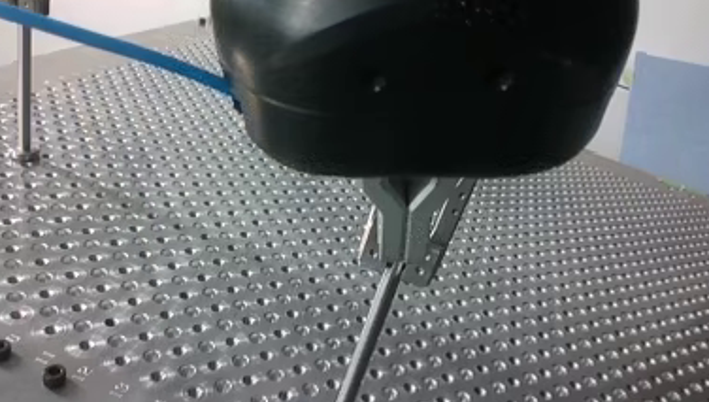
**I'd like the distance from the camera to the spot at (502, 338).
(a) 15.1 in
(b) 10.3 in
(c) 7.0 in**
(a)

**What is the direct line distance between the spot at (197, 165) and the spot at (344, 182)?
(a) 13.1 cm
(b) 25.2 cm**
(a)

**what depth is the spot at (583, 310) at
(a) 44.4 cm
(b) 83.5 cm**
(a)

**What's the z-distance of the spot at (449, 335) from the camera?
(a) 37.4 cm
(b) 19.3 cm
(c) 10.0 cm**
(a)

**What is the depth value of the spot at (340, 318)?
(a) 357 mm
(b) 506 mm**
(a)

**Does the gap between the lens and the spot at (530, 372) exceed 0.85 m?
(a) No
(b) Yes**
(a)

